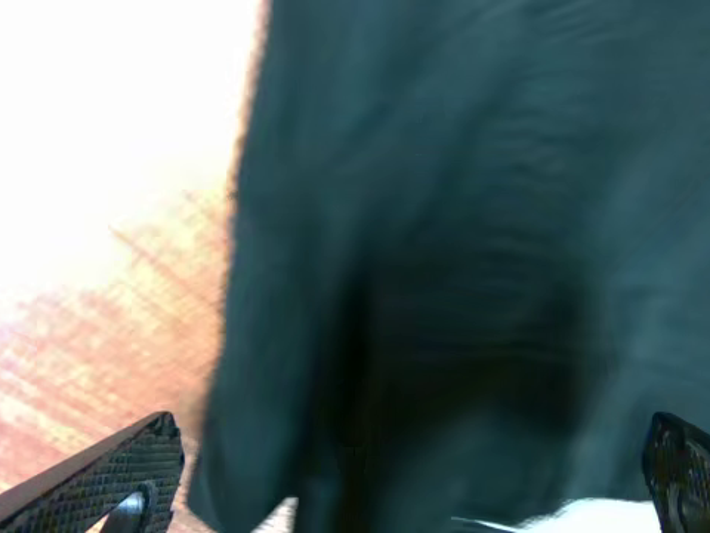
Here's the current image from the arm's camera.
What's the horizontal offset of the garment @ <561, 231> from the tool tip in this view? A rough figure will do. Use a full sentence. The lateral shift required before the jaws line up with the garment @ <561, 231> is 4 centimeters to the right.
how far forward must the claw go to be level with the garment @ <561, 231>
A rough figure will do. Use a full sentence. Along where the gripper points, the separation between its tips and the garment @ <561, 231> is 5 centimeters.
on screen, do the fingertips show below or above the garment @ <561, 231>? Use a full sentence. In the photo, the fingertips are below the garment @ <561, 231>.
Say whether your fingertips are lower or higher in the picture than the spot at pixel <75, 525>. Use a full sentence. The fingertips are higher in the picture.
